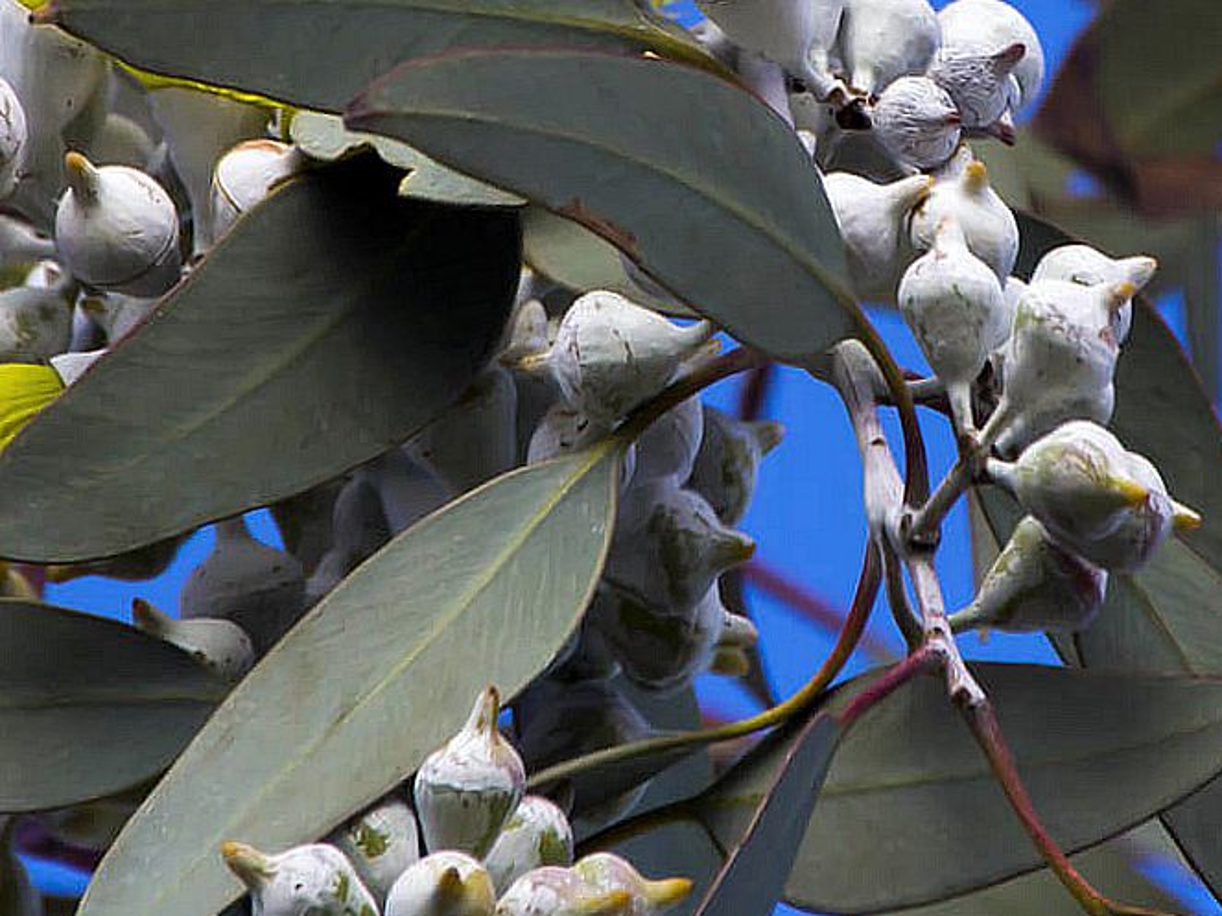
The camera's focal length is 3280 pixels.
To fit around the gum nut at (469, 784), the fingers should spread 12 mm.
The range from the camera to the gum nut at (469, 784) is 387 mm.
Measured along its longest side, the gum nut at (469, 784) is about 19 mm.
